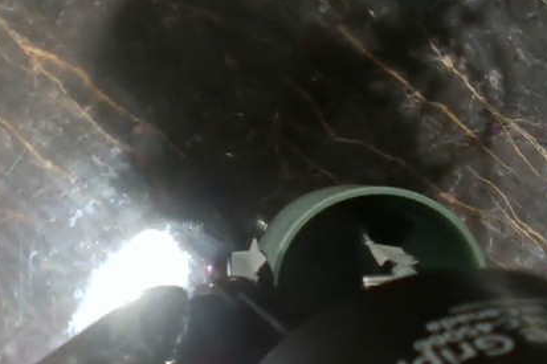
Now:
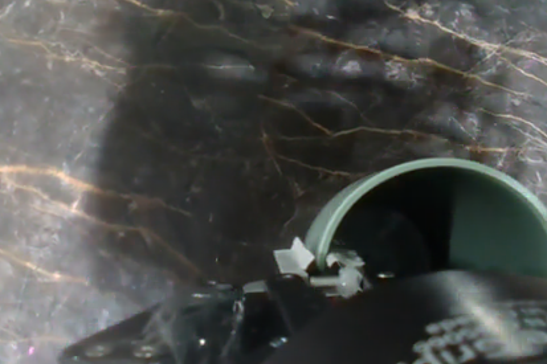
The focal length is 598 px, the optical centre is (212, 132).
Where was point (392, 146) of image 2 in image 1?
[380, 167]
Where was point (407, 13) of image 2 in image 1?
[443, 58]
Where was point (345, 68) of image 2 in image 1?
[369, 83]
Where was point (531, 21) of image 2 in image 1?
[544, 110]
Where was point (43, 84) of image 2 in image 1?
out of view
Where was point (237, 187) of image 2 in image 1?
[235, 150]
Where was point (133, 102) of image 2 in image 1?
[173, 38]
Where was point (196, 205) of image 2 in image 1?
[193, 152]
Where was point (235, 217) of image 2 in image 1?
[222, 175]
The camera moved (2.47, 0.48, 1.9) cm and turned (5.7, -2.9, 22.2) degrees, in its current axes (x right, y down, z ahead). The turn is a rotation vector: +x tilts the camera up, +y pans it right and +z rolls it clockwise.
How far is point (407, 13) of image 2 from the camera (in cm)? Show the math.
Same point in image 1: (443, 58)
Lens distortion: small
With the camera's turn undone = (443, 58) rotated by (-5.7, 2.9, -22.2) degrees = (440, 28)
Parallax in x = 440 − 407 = 33 px
Pixels from centre = 440 − 212 = 228 px
Depth = (focal length × move right − pixels from centre × move ahead) ÷ parallax = (598 × 2.47 − 228 × 1.9) ÷ 33 = (1477.06 − 433.2) ÷ 33 = 1043.86 ÷ 33 = 31.6 cm
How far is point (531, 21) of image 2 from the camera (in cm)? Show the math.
Same point in image 1: (544, 110)
Lens distortion: small
With the camera's turn undone = (544, 110) rotated by (-5.7, 2.9, -22.2) degrees = (558, 36)
Parallax in x = 558 − 531 = 27 px
Pixels from centre = 558 − 212 = 346 px
Depth = (focal length × move right − pixels from centre × move ahead) ÷ parallax = (598 × 2.47 − 346 × 1.9) ÷ 27 = (1477.06 − 657.4) ÷ 27 = 819.66 ÷ 27 = 30.4 cm
